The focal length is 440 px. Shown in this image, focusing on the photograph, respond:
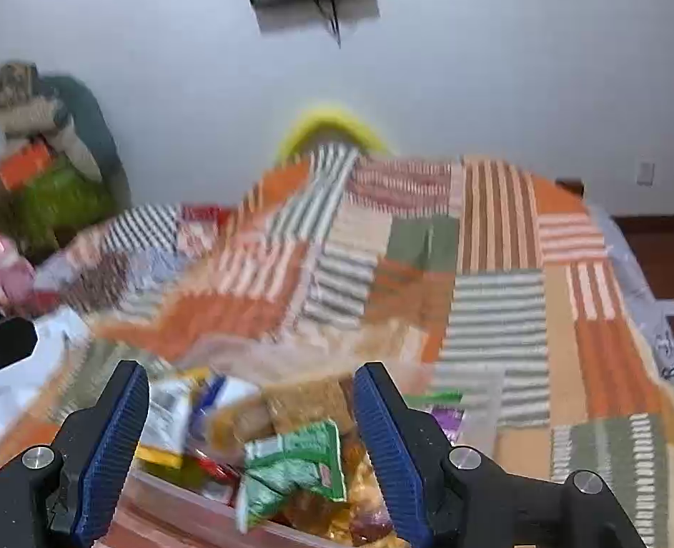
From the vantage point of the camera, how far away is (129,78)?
4.844ft

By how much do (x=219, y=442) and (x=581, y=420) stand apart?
28.2cm

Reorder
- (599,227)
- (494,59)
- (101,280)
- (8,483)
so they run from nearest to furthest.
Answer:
(8,483) → (599,227) → (101,280) → (494,59)

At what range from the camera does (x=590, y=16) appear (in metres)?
1.14

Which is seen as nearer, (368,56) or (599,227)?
(599,227)

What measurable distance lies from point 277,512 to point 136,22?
5.621ft

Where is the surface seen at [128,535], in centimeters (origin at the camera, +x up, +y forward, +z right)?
(-20.3, 26.7, -14.9)

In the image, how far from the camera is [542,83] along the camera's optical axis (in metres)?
1.32

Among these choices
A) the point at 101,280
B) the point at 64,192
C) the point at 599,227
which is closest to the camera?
the point at 599,227

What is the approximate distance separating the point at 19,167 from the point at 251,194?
1.05 m

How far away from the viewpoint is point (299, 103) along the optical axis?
4.864 feet

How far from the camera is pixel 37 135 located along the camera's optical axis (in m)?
1.38

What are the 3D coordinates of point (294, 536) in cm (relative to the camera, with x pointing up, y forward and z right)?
(-13.7, 20.2, -1.6)

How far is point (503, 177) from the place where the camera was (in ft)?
2.33

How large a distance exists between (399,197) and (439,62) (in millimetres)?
890

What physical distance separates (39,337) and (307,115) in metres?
1.16

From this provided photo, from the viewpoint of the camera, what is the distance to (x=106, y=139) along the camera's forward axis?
1527 millimetres

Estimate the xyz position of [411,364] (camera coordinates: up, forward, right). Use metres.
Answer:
(-0.066, 0.320, 0.056)

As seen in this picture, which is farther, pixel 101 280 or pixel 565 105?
pixel 565 105

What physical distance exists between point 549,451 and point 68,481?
32.7 cm

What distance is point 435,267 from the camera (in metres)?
0.62

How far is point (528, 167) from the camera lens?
1.50 m

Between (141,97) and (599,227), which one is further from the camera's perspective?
(141,97)
